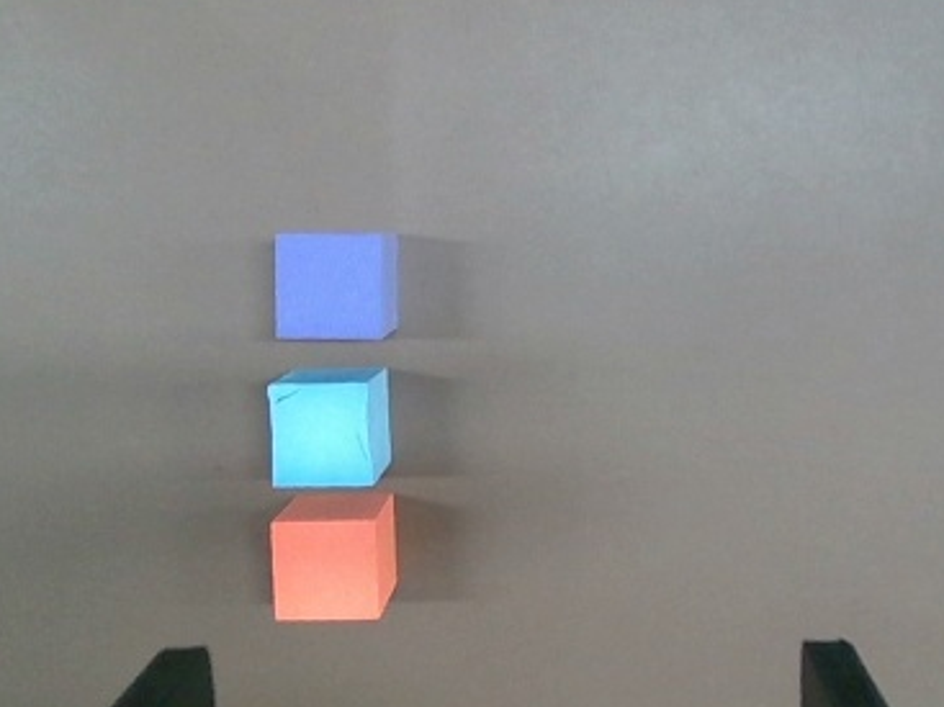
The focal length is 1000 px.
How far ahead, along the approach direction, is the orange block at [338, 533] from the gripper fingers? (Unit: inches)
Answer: 15.9 in
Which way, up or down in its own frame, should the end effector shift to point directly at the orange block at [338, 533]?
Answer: down
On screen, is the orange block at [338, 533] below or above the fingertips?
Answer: above
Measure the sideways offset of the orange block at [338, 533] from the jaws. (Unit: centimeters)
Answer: left by 12.3 cm
